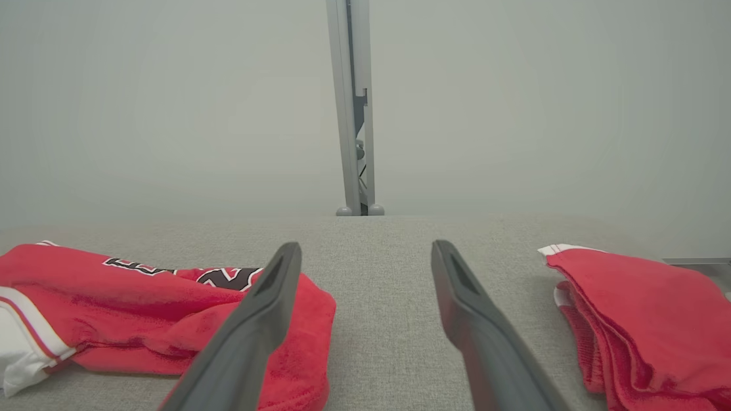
Prompt: Please determine how far apart the spot at <389, 131> and the spot at <696, 407> are. In cm, please. Roughly is fine. Reply in plain English.
Response: roughly 61 cm

Prompt: What depth would a depth sensor at the camera report for the spot at <389, 131> (cm)? Roughly is fine. Reply in plain English.
Response: It's 70 cm away.

Prompt: please estimate depth for the spot at <488, 392>
In cm, please. Roughly is fine. Reply in plain English.
Response: Approximately 6 cm.

Prompt: which is nearer, the spot at <678, 121> or the spot at <696, 407>
Reply in plain English.
Response: The spot at <696, 407> is nearer the lens.

Prompt: Compute the depth of the spot at <423, 25> in camera coordinates. In cm, please. Roughly is fine. Reply in plain English.
Response: 61 cm or so.

